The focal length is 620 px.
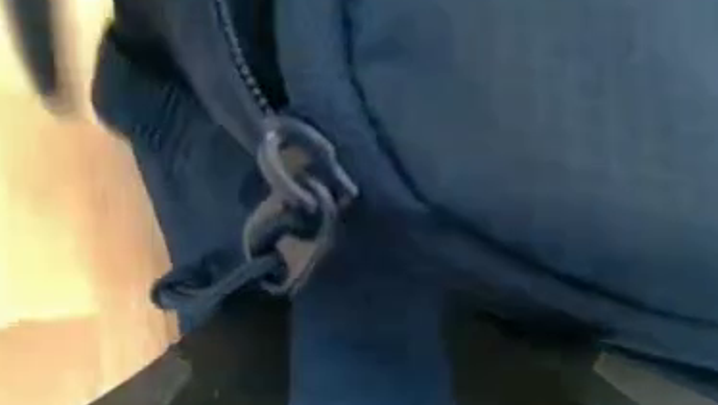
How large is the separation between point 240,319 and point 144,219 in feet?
0.32

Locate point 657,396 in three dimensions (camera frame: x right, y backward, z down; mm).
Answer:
(31, -67, 20)

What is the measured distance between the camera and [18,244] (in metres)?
0.15

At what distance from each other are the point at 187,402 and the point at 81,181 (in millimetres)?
124

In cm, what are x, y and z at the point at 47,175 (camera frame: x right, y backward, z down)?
(-8.5, -16.5, -0.7)

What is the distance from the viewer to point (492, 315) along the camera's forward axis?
90 millimetres

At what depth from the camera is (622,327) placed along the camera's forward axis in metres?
0.09

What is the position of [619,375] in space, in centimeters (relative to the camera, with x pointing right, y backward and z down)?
(2.9, -7.2, 1.9)

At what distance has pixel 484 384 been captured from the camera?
0.295 ft

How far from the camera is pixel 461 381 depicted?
0.323 ft

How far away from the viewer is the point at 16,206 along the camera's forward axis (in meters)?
0.16

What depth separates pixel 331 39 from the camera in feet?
0.28

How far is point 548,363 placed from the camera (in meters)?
0.07

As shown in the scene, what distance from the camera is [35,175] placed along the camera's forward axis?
0.538ft
